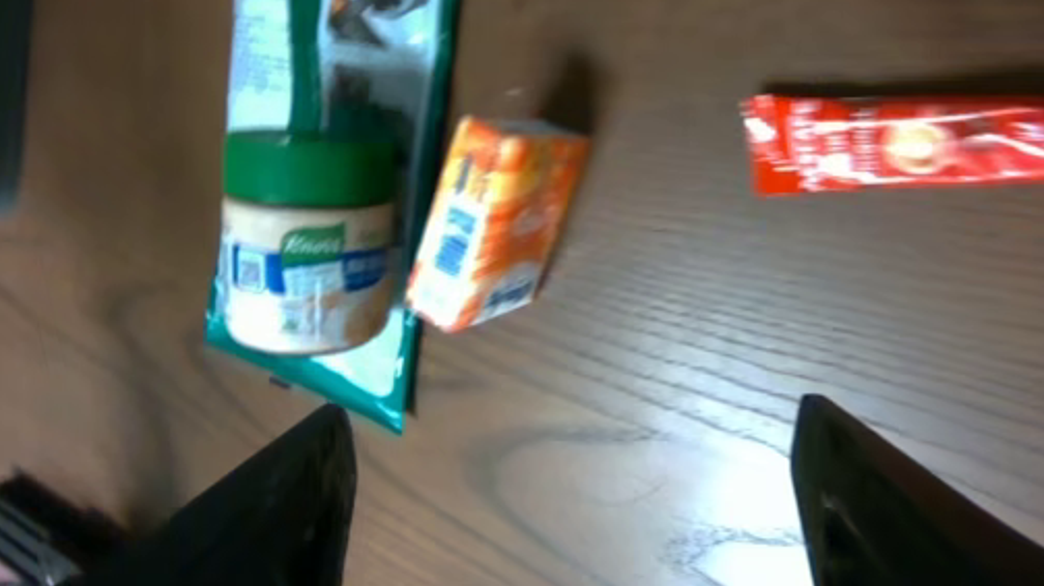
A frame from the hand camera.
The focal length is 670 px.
Q1. Let me know the depth of the small orange tissue pack.
(a) 88.6 inches
(b) 18.8 inches
(c) 8.7 inches
(d) 40.8 inches
A1. c

Q2. Ignore everything else; how wide is the Knorr jar?
(a) 2.4 inches
(b) 1.5 inches
A2. a

Q3. The small orange tissue pack at 514,162 and the Knorr jar at 307,183: distance?
(a) 3.3 inches
(b) 6.7 inches
(c) 1.6 inches
A3. a

Q4. How far into the scene is the Knorr jar, counting from the camera?
(a) 18.8 inches
(b) 9.7 inches
(c) 2.6 inches
(d) 5.0 inches
A4. b

